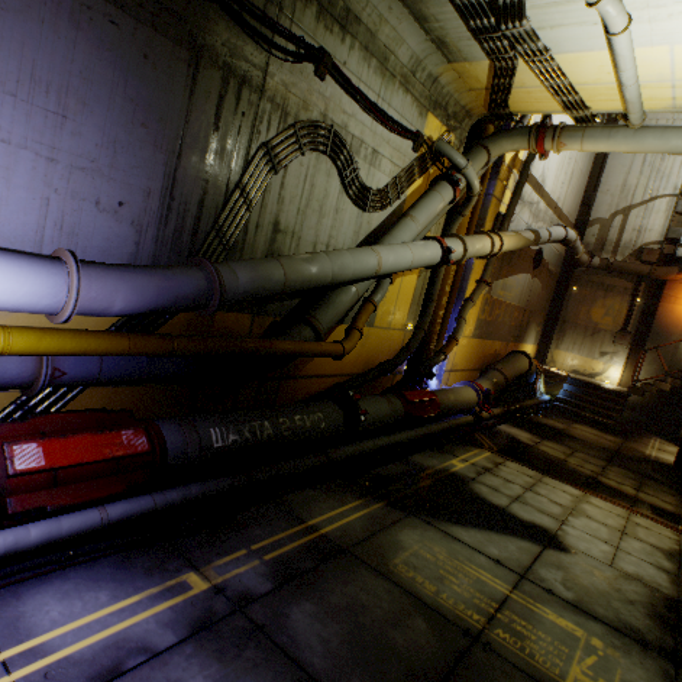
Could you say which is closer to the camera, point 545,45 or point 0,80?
point 0,80

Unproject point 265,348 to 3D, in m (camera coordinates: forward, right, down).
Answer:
(5.97, -0.97, 0.09)

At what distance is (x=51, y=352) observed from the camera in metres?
4.00

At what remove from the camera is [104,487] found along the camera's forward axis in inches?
174

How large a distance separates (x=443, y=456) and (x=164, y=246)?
6191 mm

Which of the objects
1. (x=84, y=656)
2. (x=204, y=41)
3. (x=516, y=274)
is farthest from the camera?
(x=516, y=274)

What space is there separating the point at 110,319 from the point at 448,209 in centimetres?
740

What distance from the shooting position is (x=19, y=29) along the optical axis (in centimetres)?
406

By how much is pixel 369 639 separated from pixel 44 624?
8.03 feet

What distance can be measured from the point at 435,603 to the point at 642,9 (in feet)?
25.2

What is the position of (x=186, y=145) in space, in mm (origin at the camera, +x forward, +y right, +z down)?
(5533, -1853, -2348)

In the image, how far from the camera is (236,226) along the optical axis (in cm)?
636

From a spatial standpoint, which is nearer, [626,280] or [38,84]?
[38,84]

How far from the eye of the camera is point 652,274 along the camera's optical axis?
17783mm

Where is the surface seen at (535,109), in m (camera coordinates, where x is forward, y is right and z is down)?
(9.57, 4.04, -4.83)

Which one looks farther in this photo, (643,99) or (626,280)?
(626,280)

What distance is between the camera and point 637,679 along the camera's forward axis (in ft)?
13.7

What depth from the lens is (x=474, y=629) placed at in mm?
4311

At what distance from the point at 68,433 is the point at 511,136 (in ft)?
33.3

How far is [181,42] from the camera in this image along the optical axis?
5161mm

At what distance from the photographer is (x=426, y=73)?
8.72m

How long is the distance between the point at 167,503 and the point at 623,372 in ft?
64.0

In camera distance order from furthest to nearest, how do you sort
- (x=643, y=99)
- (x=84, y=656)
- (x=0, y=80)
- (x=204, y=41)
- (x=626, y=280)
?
(x=626, y=280), (x=643, y=99), (x=204, y=41), (x=0, y=80), (x=84, y=656)
